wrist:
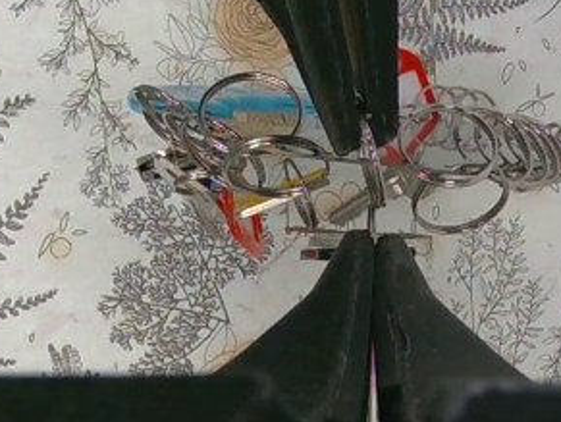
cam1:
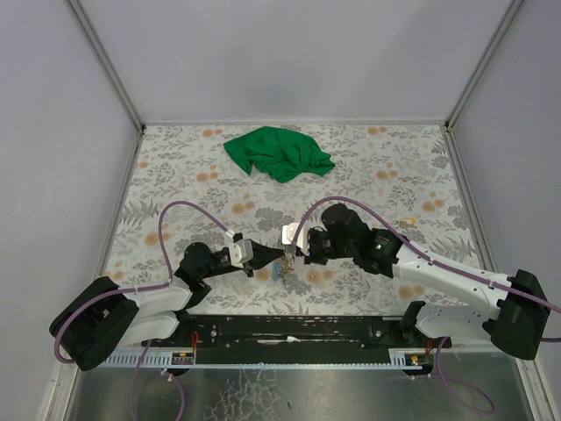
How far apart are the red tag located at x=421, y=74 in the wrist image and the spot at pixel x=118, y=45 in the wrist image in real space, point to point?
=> 4.7 inches
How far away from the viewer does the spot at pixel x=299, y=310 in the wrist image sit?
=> 4.0 inches
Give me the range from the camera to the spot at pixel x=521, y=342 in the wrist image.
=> 12.3 inches
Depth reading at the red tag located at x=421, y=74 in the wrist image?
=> 12.1 inches
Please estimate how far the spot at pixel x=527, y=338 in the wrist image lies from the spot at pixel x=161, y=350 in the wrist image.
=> 5.8 inches
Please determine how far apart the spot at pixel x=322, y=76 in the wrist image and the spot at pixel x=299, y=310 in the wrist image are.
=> 1.9 inches
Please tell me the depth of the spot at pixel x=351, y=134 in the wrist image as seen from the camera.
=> 5.6 inches
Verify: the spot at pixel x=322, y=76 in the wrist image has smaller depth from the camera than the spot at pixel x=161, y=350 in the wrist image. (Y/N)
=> Y
